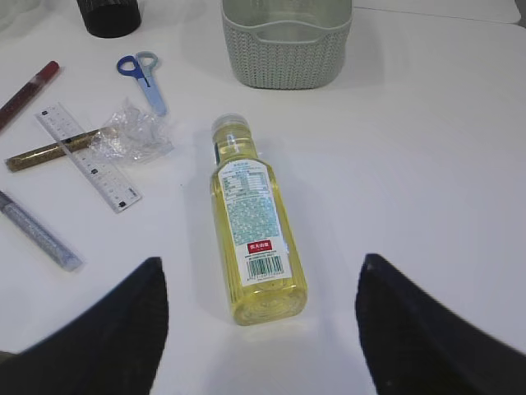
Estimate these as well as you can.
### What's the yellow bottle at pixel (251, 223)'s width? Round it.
6 cm

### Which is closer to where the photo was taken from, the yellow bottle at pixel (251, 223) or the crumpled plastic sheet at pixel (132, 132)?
the yellow bottle

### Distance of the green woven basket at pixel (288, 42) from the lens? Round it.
44 cm

